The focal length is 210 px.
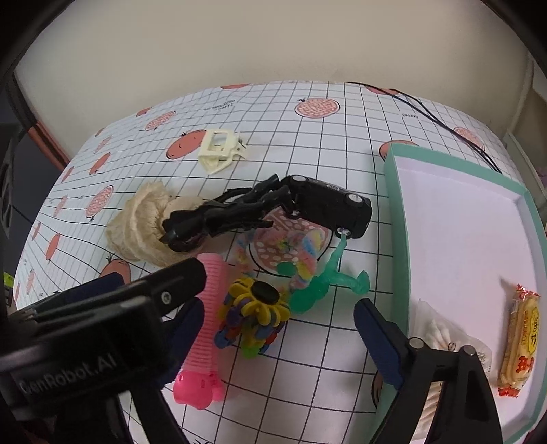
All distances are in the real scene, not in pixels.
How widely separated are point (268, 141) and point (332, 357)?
22.3 cm

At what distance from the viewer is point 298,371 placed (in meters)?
0.116

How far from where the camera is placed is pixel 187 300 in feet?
0.291

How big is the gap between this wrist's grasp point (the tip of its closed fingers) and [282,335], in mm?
26

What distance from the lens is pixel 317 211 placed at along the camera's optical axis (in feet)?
0.495

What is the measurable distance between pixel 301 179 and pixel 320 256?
57mm

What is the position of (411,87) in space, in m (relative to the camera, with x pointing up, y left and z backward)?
(0.306, -0.267, -0.268)

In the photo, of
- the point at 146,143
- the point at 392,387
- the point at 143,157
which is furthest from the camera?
the point at 146,143

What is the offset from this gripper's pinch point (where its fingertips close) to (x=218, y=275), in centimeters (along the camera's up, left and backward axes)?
(1.4, 3.9, -0.4)

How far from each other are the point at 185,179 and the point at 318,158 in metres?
0.148

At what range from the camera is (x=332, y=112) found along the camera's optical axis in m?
0.240

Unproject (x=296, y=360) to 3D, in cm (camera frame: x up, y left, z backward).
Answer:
(-7.7, -1.2, -12.0)

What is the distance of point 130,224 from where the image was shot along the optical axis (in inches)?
5.25

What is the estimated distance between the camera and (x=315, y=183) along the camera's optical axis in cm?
14.3

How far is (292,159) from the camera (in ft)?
0.668

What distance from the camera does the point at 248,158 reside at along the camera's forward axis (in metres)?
0.214

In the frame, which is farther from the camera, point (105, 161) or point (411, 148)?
point (105, 161)

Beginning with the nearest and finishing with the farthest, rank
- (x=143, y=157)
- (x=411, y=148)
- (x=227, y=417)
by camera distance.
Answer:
(x=227, y=417), (x=411, y=148), (x=143, y=157)

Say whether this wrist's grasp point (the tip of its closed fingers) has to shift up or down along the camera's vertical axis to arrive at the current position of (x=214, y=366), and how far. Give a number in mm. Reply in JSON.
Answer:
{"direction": "down", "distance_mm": 43}

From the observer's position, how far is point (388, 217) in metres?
0.157

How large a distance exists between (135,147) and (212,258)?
330mm

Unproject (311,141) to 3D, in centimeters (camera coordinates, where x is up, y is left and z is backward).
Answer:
(11.0, -3.8, -21.4)

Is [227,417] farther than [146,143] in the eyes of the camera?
No

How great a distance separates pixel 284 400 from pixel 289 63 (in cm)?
50.3

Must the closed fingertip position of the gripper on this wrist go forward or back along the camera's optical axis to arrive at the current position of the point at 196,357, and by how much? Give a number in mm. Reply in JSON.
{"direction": "back", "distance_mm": 23}

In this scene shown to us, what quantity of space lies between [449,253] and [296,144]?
18.7cm

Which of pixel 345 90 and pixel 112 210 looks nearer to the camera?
pixel 112 210
